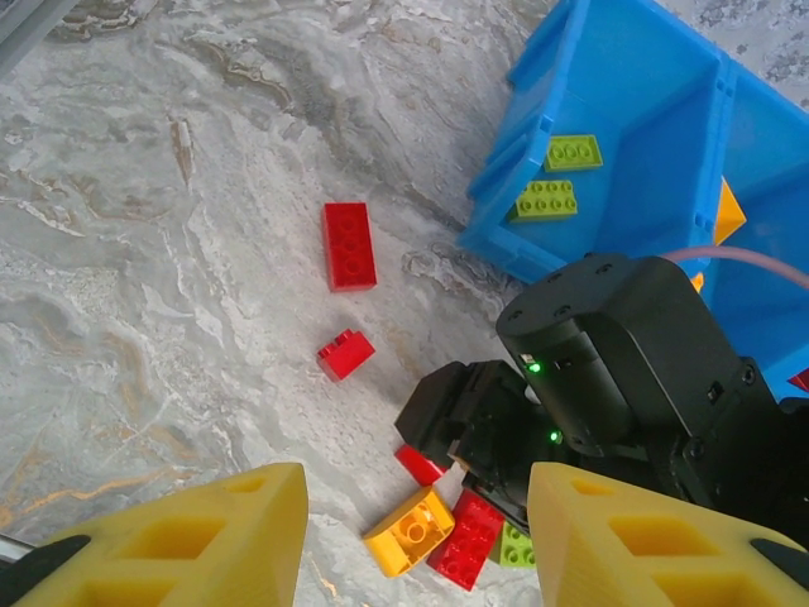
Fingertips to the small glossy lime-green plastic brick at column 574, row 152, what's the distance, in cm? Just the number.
44.5
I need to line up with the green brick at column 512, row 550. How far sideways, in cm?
7.1 right
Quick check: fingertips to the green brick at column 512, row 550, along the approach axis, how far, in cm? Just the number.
17.9
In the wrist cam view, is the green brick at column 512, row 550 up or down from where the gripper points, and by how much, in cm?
24.6 down
